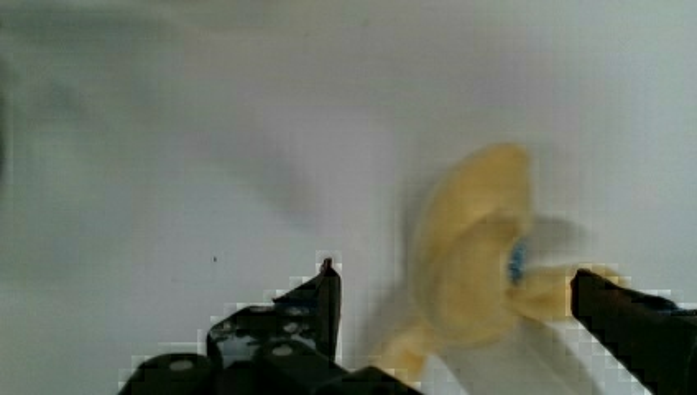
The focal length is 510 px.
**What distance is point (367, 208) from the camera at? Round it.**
about 8 inches

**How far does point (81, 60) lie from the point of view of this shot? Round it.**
about 8 inches

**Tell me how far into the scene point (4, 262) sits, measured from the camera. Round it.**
about 8 inches

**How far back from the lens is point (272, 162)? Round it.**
about 8 inches

